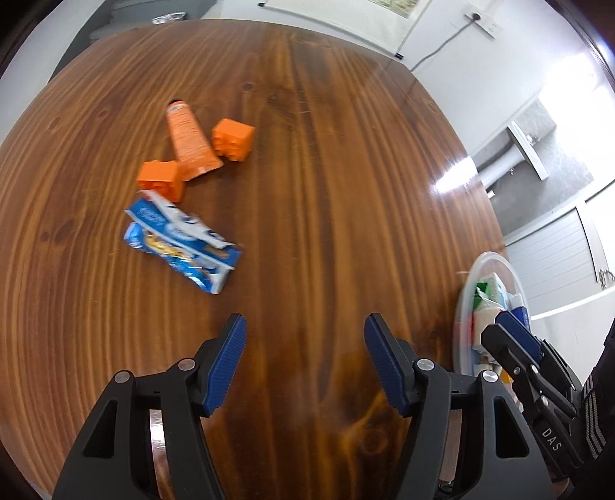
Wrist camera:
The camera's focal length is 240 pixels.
From the camera's point of view, is the wooden table @ (327,173) or the orange tube @ (188,140) farther away?
It would be the wooden table.
What's the depth of the blue snack packet @ (183,240) in this frame, in m?
0.143 m.
which one is more distant point (375,154) or point (293,240)
Farther: point (375,154)
What's the depth of point (150,238) in this frame, in m?
About 0.138 m.
How far is point (446,196) from me, looking through this camera, in m?
0.292 m from the camera.
In three-dimensional space, how far apart are point (359,435) and the blue snack packet @ (183,240), in m?
Roughly 0.205 m.
what is distance of point (359,435) to the camera
[m]
It's roughly 0.154 m from the lens.
